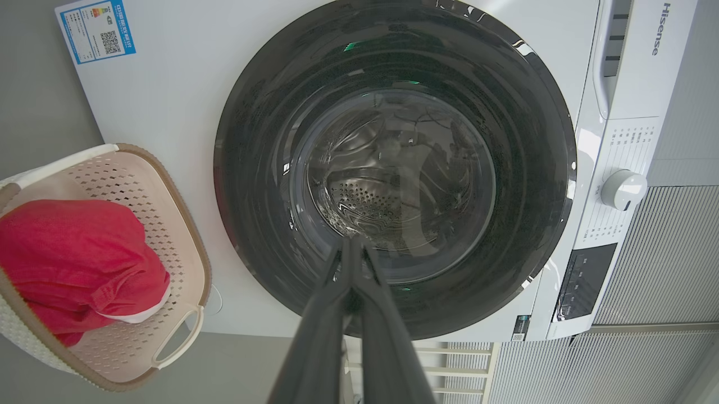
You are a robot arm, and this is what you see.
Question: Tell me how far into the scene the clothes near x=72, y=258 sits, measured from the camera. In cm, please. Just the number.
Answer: 26.9

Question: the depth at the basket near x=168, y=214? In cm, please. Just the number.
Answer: 41.1

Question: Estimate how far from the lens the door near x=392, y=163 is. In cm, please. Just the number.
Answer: 39.4

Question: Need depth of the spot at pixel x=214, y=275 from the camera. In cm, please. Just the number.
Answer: 48.1

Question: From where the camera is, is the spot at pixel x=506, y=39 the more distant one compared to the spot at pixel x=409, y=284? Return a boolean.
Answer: False

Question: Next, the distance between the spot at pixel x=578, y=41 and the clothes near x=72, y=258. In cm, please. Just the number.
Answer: 57.8

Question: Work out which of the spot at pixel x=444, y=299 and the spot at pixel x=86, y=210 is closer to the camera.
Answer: spot at pixel x=86, y=210

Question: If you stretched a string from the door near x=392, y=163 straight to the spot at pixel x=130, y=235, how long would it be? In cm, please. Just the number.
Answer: 33.3

